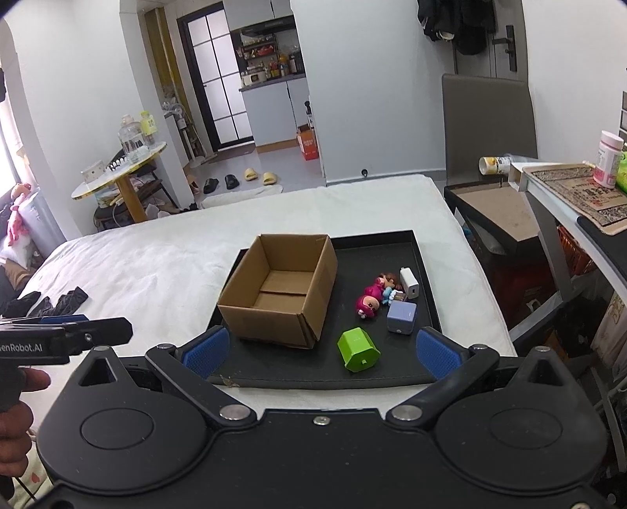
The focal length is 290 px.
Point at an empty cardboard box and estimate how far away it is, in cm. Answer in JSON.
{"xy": [280, 290], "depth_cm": 55.7}
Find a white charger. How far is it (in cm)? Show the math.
Pixel: (408, 283)
Endpoints: (402, 268), (416, 298)
Apparent span = sqrt((416 - 402)^2 + (298 - 268)^2) = 33 px
Real span ≈ 5.9 cm
Depth = focal length * real span / apparent span = 290 * 5.9 / 33 = 51.8 cm
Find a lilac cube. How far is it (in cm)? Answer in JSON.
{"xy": [401, 317], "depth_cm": 42.5}
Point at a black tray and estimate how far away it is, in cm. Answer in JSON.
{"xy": [392, 256], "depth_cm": 59.0}
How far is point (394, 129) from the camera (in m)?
1.618
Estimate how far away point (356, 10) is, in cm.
116.8
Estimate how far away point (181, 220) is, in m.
0.942
